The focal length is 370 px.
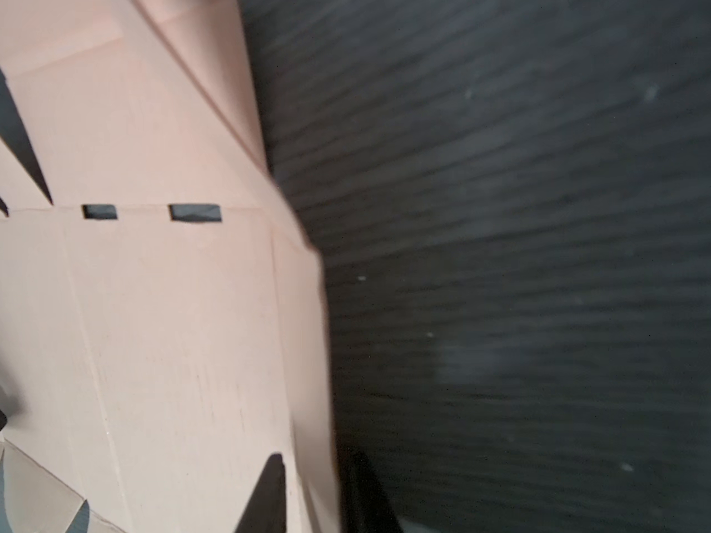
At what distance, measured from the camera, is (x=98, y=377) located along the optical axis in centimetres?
13.4

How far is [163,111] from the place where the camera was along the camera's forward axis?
0.082 meters

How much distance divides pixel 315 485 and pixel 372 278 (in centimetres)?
5.8

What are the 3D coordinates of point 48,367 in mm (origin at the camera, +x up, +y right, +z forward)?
(-42, -135, 152)

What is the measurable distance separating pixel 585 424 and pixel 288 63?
0.281 feet

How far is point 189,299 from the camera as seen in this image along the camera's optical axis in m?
0.100

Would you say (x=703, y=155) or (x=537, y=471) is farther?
(x=537, y=471)

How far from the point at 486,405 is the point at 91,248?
121 millimetres

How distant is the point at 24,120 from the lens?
10.7 centimetres

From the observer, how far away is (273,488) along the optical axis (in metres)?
0.078

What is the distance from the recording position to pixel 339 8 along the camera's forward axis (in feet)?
0.226

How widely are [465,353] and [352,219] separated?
34 mm

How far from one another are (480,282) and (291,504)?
8.3cm

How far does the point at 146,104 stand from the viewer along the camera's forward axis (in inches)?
3.29

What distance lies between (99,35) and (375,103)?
6.8 cm

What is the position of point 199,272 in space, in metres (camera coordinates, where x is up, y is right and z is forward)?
(-0.001, -0.042, 0.096)

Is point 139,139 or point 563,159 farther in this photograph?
point 139,139

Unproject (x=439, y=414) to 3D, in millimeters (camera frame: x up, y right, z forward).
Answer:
(-30, 18, 84)

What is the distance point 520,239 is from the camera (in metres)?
0.068

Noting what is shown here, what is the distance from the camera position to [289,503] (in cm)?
10.8
